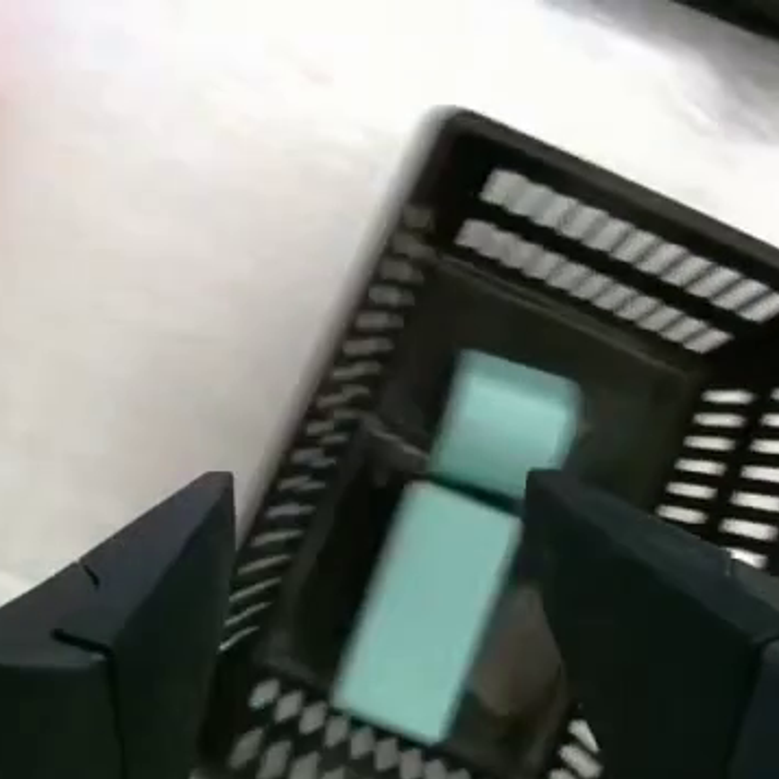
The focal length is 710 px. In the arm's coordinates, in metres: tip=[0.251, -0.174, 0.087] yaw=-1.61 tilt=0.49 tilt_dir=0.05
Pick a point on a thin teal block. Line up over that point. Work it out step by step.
Thin teal block: pixel (452, 542)
Going straight down, the gripper lands at: (383, 498)
Offset right in the picture ≈ 0.016 m
Offset up in the picture ≈ -0.010 m
Picture right, in the arm's axes = (cos(yaw), sin(yaw)) = (cos(-1.61), sin(-1.61)) = (-0.039, -0.999)
Picture up, in the arm's axes = (-sin(yaw), cos(yaw)) = (0.999, -0.039)
Move = offset right * picture right + offset up * picture up = 0.016 * (-0.039, -0.999) + (-0.010) * (0.999, -0.039) = (-0.011, -0.016) m
New position = tip + move = (0.251, -0.174) + (-0.011, -0.016) = (0.240, -0.190) m
Distance to move = sqrt((-0.011)^2 + (-0.016)^2) = 0.019 m
Lined up before the move (within 0.02 m)? 0.019 < 0.02, so yes
